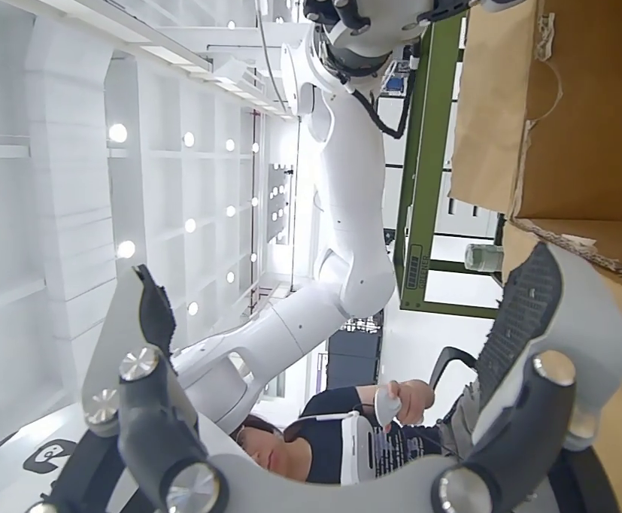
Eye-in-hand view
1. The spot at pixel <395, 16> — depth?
Roughly 22.5 centimeters from the viewpoint.
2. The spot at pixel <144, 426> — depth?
Roughly 6.9 centimeters from the viewpoint.
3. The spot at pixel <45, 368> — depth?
Roughly 451.8 centimeters from the viewpoint.
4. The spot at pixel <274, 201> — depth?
Roughly 750.4 centimeters from the viewpoint.
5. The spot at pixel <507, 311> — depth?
Roughly 9.3 centimeters from the viewpoint.
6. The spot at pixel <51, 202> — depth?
Roughly 406.8 centimeters from the viewpoint.
